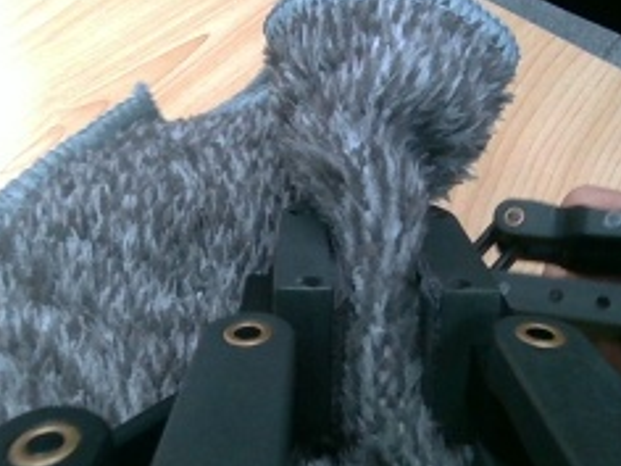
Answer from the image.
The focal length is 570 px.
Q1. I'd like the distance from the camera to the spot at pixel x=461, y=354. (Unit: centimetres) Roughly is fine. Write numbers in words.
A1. Eight centimetres.

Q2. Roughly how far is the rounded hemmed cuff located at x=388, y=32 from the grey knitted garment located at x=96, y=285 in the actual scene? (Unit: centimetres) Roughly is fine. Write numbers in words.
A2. Eight centimetres.

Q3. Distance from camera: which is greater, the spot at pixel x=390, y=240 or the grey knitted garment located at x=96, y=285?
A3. The grey knitted garment located at x=96, y=285.

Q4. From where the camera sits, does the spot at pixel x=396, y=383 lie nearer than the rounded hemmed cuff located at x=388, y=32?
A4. Yes.

